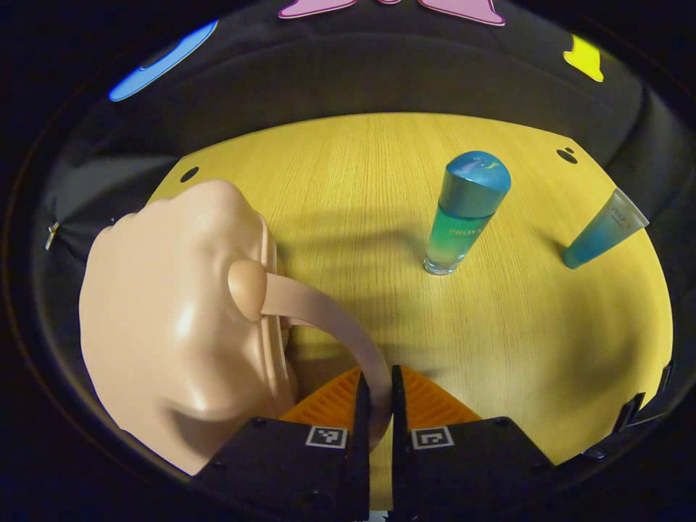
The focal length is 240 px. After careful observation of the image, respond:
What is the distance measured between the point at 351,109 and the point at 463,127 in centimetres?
23.6

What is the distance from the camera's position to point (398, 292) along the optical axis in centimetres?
22.6

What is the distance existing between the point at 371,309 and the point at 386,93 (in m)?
0.446

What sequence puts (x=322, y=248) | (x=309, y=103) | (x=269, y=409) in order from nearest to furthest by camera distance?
(x=269, y=409) < (x=322, y=248) < (x=309, y=103)

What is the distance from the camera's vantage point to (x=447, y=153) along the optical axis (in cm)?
32.0

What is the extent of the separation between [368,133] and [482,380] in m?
0.456

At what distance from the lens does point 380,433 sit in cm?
10.1

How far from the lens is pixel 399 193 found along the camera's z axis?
290mm

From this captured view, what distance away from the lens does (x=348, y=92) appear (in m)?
0.343

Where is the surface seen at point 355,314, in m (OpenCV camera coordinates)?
(0.006, 0.058, 0.222)

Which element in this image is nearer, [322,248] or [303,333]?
[303,333]

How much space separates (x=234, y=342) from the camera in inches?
4.33

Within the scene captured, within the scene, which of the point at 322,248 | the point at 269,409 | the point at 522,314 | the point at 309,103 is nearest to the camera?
the point at 269,409

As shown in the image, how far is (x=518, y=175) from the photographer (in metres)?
0.278

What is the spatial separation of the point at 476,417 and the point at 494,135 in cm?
50.7

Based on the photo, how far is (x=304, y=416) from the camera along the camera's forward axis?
3.28 inches

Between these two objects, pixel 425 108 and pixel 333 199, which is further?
pixel 425 108

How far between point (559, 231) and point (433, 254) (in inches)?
8.38

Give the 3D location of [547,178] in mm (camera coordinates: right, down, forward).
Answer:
(331, -168, 267)

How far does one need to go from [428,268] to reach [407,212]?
92 mm

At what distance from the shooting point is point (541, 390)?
0.138 m

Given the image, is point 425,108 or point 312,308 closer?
point 312,308

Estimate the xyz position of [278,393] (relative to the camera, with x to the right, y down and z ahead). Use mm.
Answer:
(-47, 90, 118)
